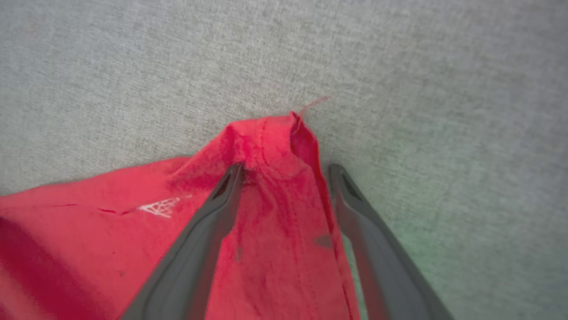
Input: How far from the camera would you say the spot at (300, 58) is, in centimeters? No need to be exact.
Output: 10 centimeters
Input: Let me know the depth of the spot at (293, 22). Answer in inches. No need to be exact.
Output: 4 inches
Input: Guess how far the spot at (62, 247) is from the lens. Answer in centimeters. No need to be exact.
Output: 16 centimeters
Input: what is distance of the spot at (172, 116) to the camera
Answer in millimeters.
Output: 118 millimeters
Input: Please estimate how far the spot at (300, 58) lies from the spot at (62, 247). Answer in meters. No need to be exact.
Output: 0.22 meters
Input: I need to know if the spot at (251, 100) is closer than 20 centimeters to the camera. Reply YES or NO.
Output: YES
